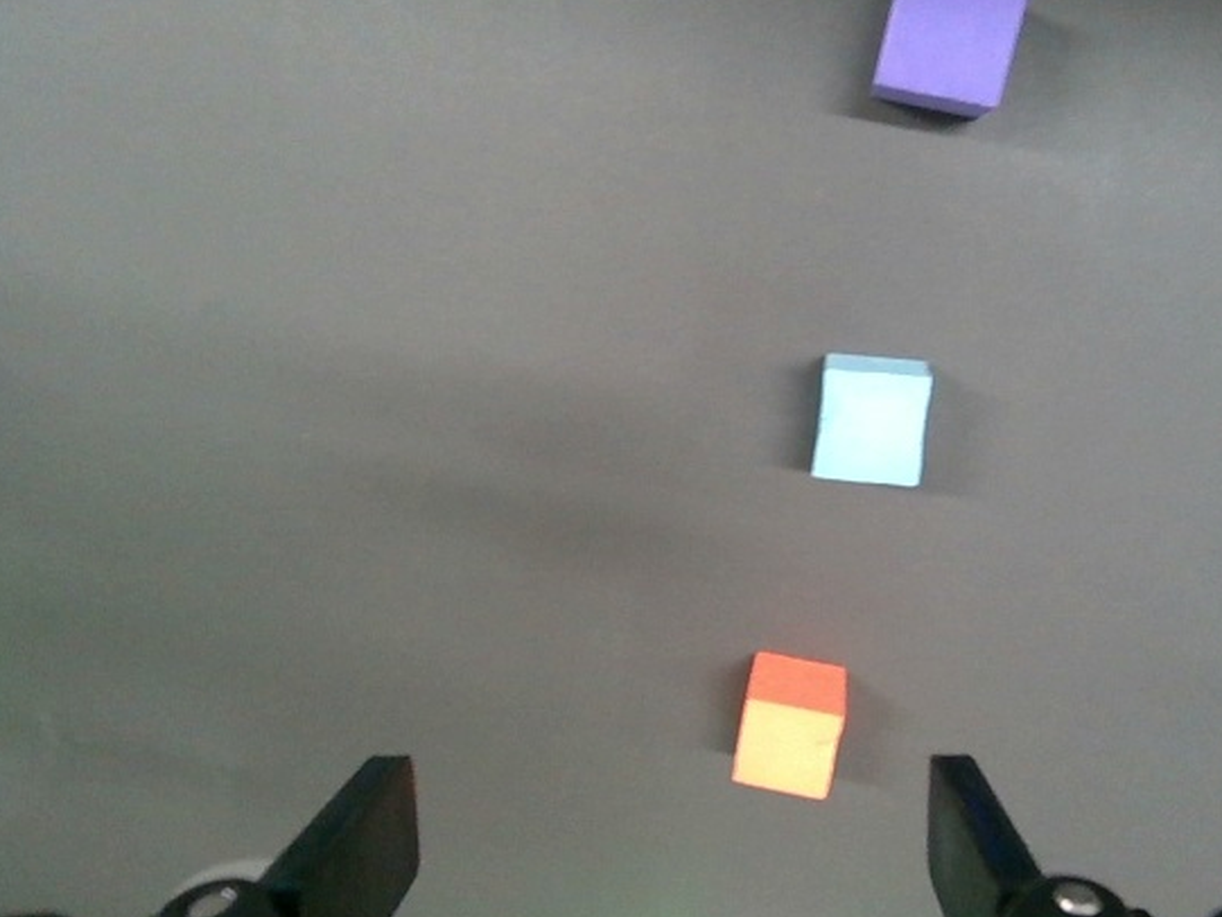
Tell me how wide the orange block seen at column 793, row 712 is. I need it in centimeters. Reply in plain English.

For the orange block seen at column 793, row 712, the width is 6.2 cm.

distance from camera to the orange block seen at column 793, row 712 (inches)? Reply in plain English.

The distance between the lens and the orange block seen at column 793, row 712 is 21.4 in.

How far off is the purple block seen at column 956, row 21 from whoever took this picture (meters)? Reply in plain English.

From the lens, the purple block seen at column 956, row 21 is about 0.420 m away.

